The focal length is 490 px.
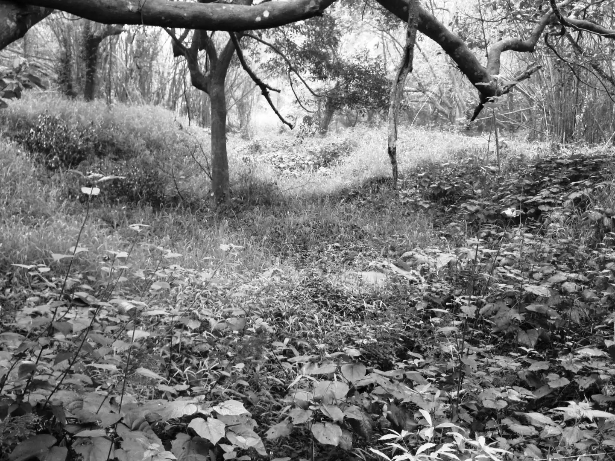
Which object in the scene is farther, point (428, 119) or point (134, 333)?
point (428, 119)

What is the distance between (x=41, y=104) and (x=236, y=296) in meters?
7.19

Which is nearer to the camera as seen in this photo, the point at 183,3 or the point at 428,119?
the point at 183,3

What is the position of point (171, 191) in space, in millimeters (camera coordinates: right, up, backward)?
(-2173, 618, -7780)

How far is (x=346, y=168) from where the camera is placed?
10637 millimetres

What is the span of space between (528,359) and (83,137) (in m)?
7.80

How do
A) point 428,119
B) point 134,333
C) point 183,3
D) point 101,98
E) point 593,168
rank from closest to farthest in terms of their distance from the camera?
1. point 134,333
2. point 183,3
3. point 593,168
4. point 101,98
5. point 428,119

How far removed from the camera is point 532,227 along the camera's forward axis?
573cm

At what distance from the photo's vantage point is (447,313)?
3247mm

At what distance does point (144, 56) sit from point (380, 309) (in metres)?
12.8

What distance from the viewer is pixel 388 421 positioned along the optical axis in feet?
8.15

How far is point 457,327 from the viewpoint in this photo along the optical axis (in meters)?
3.22

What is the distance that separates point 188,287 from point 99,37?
8721 mm

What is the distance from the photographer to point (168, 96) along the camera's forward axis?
1574cm

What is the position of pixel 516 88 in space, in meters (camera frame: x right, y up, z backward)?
(5.46, 3.72, -12.91)

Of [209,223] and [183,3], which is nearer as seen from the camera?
[183,3]

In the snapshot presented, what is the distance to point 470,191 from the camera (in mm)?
6992

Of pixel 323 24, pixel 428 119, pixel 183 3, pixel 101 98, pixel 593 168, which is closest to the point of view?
pixel 183 3

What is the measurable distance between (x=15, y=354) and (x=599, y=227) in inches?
214

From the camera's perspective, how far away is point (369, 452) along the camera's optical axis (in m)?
2.42

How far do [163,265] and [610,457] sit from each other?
4069 mm

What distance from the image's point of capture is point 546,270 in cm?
349

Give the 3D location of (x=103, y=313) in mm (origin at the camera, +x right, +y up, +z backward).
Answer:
(-1363, -557, -3245)
